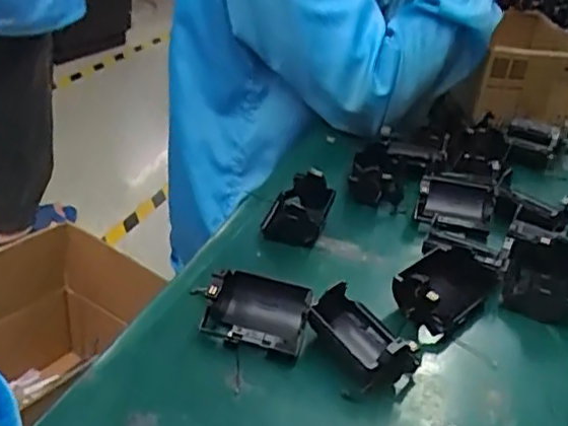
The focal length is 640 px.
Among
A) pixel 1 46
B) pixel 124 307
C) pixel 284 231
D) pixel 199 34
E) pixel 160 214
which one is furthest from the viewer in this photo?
pixel 160 214

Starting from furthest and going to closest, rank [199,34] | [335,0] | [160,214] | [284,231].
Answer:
[160,214]
[199,34]
[335,0]
[284,231]

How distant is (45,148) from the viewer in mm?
1646

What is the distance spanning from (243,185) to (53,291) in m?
0.665

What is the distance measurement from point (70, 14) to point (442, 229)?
1.184m

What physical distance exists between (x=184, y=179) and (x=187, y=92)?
0.483 ft

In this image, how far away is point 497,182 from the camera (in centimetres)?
61.7

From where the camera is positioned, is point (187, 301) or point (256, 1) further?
point (256, 1)

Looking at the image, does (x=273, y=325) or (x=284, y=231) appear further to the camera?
(x=284, y=231)

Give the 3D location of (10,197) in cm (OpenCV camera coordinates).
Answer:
(-71.7, -4.1, 168.7)

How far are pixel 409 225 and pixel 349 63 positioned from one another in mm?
248

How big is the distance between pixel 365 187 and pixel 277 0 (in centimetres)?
28.2

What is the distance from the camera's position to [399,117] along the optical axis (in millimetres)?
821

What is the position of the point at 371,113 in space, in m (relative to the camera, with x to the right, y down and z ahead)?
(0.096, -0.109, 0.692)

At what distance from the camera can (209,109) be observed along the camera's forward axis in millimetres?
921

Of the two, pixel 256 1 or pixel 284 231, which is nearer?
pixel 284 231

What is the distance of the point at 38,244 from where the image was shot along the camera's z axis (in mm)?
1352

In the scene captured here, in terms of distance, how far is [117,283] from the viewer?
1248mm

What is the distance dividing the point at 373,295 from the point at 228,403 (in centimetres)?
16.4

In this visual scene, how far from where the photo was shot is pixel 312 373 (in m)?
0.422

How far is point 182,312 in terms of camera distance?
0.476 m

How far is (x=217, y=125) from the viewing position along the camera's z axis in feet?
3.051

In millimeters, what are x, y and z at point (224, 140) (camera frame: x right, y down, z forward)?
(-86, -106, 927)
